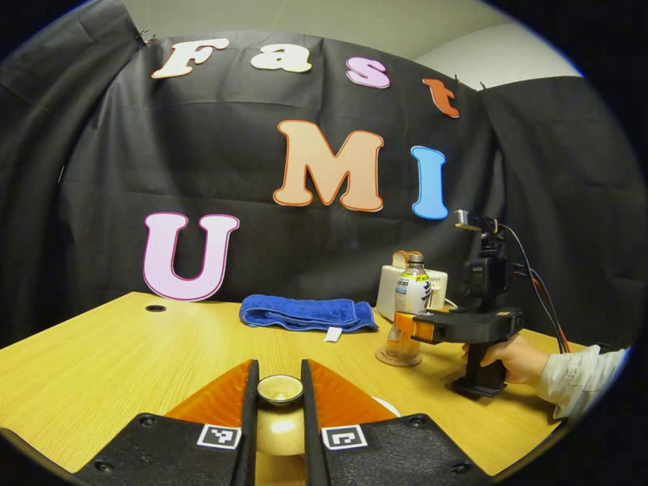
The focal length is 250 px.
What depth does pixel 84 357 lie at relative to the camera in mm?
187

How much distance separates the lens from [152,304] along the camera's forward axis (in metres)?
0.517

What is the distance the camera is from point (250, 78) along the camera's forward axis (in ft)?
2.282

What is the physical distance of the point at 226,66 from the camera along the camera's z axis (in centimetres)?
67.5

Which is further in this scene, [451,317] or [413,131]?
[413,131]

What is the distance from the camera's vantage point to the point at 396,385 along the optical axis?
0.950ft

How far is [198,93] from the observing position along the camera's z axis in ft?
2.139

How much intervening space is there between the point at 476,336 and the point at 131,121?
1067mm

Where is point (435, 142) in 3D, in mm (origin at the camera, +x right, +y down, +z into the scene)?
(459, -443, 848)

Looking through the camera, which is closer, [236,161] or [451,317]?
[451,317]

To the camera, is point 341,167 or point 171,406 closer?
point 171,406

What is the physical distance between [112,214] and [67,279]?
11.45 inches

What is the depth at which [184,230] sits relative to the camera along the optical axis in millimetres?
654

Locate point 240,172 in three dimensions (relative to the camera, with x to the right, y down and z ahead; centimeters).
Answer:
(-24.4, -24.4, 69.1)

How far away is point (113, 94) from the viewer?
482 millimetres

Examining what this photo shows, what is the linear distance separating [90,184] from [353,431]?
2.873 ft

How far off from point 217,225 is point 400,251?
0.531 metres
